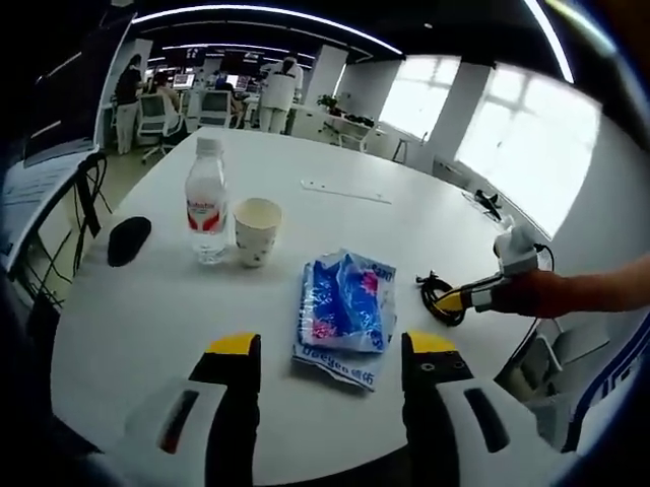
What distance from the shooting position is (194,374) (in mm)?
62

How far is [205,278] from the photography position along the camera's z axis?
0.252 metres

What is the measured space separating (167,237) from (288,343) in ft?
0.840

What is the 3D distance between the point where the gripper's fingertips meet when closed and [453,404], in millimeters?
88

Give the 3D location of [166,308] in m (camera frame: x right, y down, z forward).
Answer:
(-0.203, 0.082, 0.194)

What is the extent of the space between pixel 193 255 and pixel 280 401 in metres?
0.234

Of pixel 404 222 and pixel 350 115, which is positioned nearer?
pixel 404 222

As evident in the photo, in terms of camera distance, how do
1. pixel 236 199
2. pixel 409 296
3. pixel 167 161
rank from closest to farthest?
pixel 409 296
pixel 236 199
pixel 167 161

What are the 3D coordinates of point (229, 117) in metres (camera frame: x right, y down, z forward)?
(-1.264, -1.529, 2.079)

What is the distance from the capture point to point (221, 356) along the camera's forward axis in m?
0.079

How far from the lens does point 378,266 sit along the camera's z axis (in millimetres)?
347

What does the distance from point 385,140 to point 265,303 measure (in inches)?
147.72

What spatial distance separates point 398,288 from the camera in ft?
1.180

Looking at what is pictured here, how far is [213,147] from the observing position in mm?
186

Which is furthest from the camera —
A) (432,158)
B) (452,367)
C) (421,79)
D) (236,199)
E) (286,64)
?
(421,79)

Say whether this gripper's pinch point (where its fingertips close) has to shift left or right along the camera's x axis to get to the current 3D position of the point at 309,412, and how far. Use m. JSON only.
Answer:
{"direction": "left", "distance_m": 0.021}

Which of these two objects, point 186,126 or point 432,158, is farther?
point 186,126

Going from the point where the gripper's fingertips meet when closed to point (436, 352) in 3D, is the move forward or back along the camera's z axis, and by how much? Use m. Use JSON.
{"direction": "back", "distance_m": 0.042}

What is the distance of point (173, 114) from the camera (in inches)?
65.23

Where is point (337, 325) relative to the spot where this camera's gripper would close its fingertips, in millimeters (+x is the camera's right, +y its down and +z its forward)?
(9, 46, 112)

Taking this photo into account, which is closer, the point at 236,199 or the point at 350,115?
the point at 236,199

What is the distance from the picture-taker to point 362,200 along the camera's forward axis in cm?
60.1

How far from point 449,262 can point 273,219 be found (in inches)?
17.44

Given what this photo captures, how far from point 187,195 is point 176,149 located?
0.561 meters

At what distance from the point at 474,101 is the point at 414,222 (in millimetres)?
2976

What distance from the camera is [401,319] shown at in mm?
306

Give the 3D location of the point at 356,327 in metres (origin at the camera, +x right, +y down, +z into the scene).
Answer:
(0.027, 0.093, 0.219)
